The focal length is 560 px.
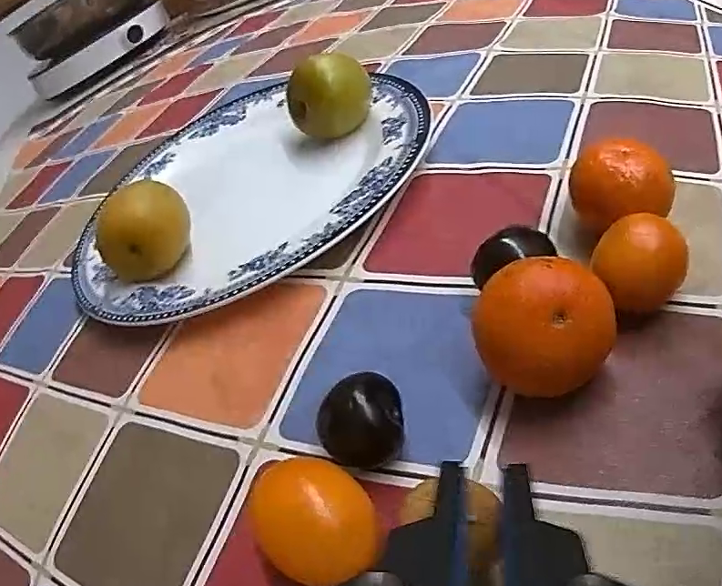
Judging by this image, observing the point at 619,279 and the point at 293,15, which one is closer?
the point at 619,279

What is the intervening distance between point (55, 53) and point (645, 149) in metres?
0.867

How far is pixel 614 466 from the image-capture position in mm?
139

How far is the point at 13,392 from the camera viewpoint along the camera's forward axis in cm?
26.1

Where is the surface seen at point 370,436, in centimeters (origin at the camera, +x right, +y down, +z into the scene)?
(0.2, 4.0, 15.3)

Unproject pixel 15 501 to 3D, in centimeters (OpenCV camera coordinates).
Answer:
(-16.2, 8.6, 20.6)

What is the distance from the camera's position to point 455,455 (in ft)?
0.519

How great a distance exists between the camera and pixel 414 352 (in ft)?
0.628

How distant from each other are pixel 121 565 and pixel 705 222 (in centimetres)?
25.5

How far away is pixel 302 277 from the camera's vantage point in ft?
0.782

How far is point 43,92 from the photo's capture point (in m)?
0.739

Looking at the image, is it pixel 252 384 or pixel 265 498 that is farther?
pixel 252 384

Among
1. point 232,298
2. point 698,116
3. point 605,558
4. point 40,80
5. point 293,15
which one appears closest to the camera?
point 605,558

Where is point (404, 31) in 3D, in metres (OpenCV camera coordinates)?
(0.028, -0.222, 0.440)

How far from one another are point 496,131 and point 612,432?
18.3 cm

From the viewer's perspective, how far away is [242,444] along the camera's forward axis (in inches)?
7.38

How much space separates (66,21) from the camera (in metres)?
0.687

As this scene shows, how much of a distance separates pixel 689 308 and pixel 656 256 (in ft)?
0.086

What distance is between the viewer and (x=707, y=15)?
347 millimetres

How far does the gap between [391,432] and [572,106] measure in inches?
8.54

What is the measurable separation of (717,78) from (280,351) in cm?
29.1

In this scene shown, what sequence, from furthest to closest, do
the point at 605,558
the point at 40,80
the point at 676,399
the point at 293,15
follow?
1. the point at 40,80
2. the point at 293,15
3. the point at 676,399
4. the point at 605,558

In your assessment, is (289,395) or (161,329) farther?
(161,329)
